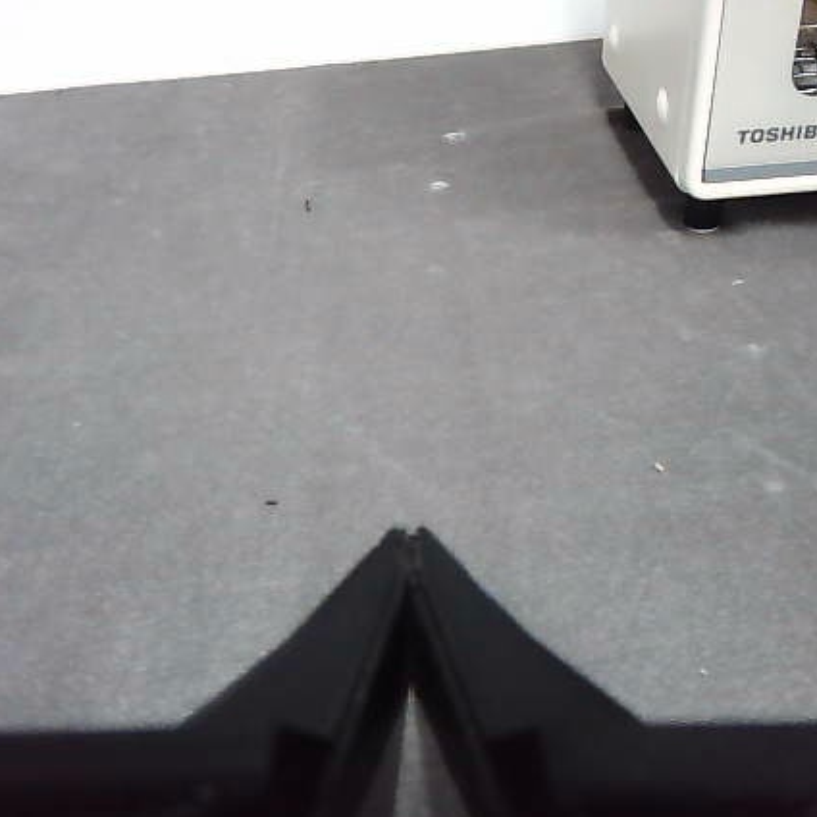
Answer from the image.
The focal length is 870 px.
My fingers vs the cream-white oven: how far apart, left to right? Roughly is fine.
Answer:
0.16 m right
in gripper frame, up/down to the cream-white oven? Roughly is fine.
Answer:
0.07 m up
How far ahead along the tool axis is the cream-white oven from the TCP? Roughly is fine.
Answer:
0.29 m
